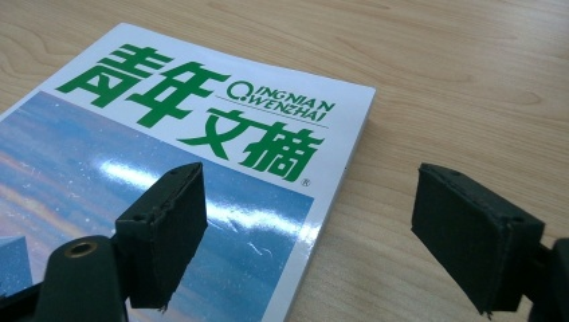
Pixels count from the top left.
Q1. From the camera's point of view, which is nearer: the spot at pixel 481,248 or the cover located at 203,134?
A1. the spot at pixel 481,248

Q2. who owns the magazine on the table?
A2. Can't tell from the photo.

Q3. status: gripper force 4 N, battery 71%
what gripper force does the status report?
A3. The reported gripper force is 4 N.

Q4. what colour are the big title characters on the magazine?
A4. The big title characters are green.

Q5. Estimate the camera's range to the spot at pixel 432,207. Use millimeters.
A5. 86 millimetres

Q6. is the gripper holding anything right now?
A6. No, the jaws are open with nothing held between them.

